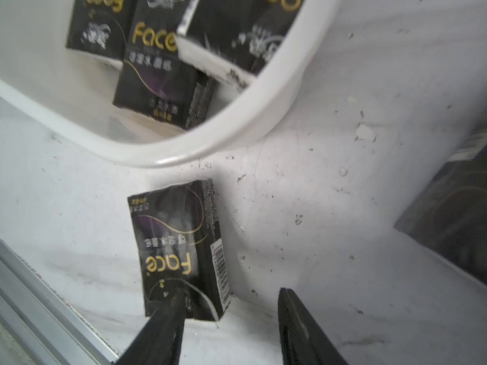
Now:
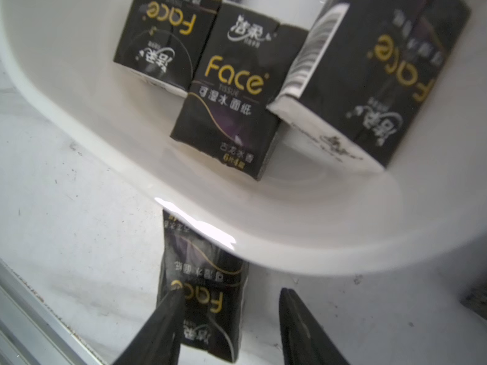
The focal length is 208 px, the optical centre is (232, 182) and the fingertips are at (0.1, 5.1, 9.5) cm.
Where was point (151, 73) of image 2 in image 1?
[94, 51]
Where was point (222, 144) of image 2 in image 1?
[151, 101]
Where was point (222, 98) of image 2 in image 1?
[147, 59]
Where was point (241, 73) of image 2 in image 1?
[160, 33]
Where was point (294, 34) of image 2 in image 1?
out of view
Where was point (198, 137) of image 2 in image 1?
[133, 99]
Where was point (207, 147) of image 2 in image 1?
[141, 107]
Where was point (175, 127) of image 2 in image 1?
[115, 95]
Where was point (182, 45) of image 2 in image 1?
[115, 21]
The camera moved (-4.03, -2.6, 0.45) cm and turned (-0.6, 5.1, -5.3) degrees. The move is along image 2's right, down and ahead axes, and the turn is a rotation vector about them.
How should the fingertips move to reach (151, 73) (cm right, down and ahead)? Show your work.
Same point in image 1: (94, 51)
Lens distortion: small
With the camera's turn undone = (94, 51) rotated by (0.6, -5.1, 5.3) degrees = (79, 25)
Parallax in x = 79 − 151 = -72 px
Pixels from centre = 79 − 232 = -153 px
Depth = (focal length × move right − pixels from centre × move ahead) / parallax = (208 × (-4.03) − (-153) × 0.45) / (-72) = (-838.24 − (-68.85)) / (-72) = -769.39 / (-72) = 10.7 cm
Right of the camera ≈ -4.2 cm
Down from the camera ≈ -5.3 cm
Offset = (right, down, depth) − fingertips = (-4.2, -5.3, 10.7) − (0.1, 5.1, 9.5) = (-4.3, -10.4, 1.2) cm
Between the fingers? no
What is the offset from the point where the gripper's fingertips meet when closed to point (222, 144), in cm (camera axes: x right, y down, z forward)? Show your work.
Same point in image 1: (151, 101)
Lens distortion: small
With the camera's turn undone = (151, 101) rotated by (0.6, -5.1, 5.3) degrees = (137, 87)
Parallax in x = 137 − 222 = -85 px
Pixels from centre = 137 − 232 = -95 px
Depth = (focal length × move right − pixels from centre × move ahead) / parallax = (208 × (-4.03) − (-95) × 0.45) / (-85) = (-838.24 − (-42.75)) / (-85) = -795.49 / (-85) = 9.4 cm
Right of the camera = (x − centre x) × depth / focal length = (222 − 232) × 9.4 / 208 = -0.5 cm
Down from the camera = (y − centre y) × depth / focal length = (144 − 182) × 9.4 / 208 = -1.7 cm
Offset = (right, down, depth) − fingertips = (-0.5, -1.7, 9.4) − (0.1, 5.1, 9.5) = (-0.6, -6.8, -0.1) cm
Between the fingers? no
